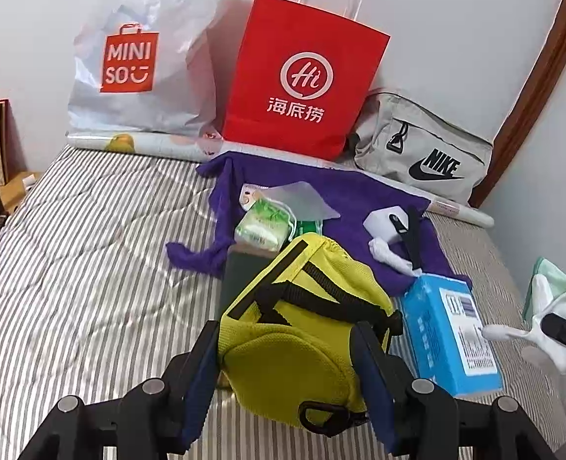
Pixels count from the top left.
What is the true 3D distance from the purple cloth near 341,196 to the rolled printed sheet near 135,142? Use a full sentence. The direct distance between the purple cloth near 341,196 and the rolled printed sheet near 135,142 works out to 13.3 inches.
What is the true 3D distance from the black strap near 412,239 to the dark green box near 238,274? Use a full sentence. The direct distance between the black strap near 412,239 and the dark green box near 238,274 works out to 11.4 inches.
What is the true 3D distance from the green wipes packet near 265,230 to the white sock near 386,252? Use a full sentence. The direct distance between the green wipes packet near 265,230 and the white sock near 386,252 works out to 6.6 inches.
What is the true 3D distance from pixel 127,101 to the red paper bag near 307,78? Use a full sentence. The direct distance between pixel 127,101 and the red paper bag near 307,78 works out to 11.1 inches.
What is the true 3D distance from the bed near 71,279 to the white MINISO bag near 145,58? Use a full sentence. The direct distance between the bed near 71,279 and the white MINISO bag near 145,58 works out to 11.9 inches.
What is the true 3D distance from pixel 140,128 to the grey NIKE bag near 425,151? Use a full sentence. The direct distance between pixel 140,128 and the grey NIKE bag near 425,151 works out to 20.0 inches.
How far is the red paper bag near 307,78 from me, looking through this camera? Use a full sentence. From the lens, the red paper bag near 307,78 is about 17.6 inches away.
